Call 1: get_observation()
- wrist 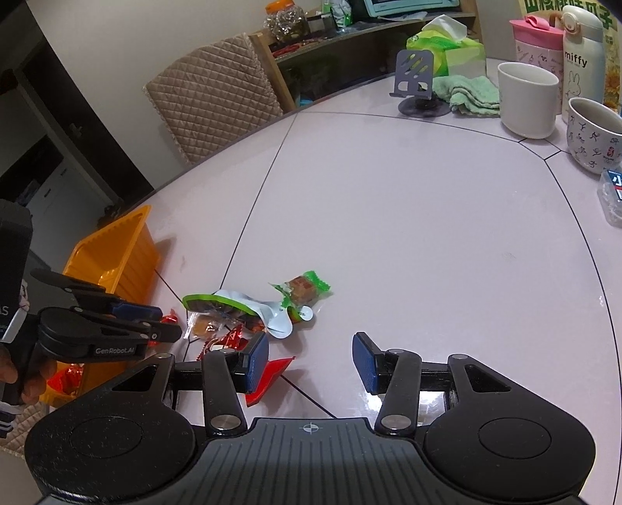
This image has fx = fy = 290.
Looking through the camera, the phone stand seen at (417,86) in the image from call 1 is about 326 millimetres away.
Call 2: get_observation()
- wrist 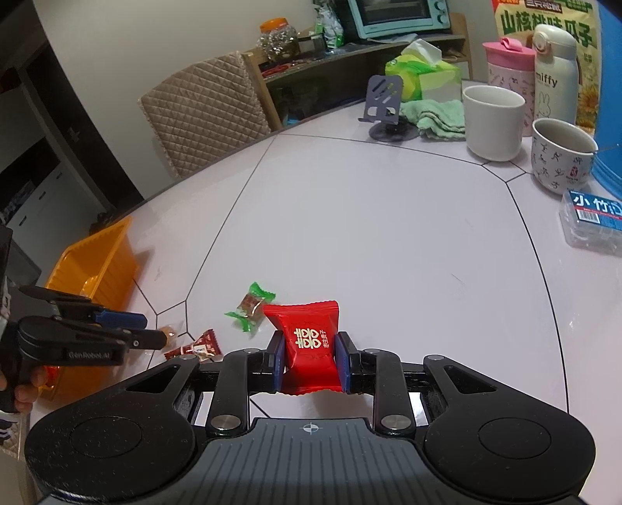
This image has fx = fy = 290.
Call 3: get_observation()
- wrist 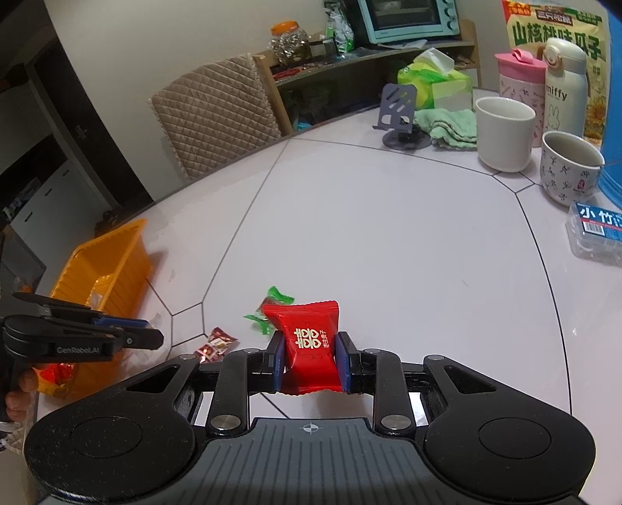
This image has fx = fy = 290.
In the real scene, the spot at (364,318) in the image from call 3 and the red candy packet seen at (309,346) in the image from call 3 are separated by 125 millimetres, point to point.
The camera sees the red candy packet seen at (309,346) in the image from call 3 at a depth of 133 millimetres.
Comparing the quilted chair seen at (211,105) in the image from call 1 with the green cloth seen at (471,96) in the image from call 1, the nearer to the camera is the green cloth.
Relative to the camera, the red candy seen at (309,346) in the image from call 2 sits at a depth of 132 millimetres.
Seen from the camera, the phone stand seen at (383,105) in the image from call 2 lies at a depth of 367 millimetres.
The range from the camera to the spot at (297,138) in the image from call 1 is 432 millimetres.
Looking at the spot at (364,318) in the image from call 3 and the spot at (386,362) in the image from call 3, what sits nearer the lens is the spot at (386,362) in the image from call 3.
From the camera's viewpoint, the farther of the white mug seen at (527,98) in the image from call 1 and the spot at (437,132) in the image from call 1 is the spot at (437,132) in the image from call 1.
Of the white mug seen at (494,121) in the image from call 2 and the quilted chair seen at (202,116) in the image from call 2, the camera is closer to the white mug.
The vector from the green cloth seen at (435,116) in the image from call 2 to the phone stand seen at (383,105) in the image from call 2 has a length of 79 millimetres.
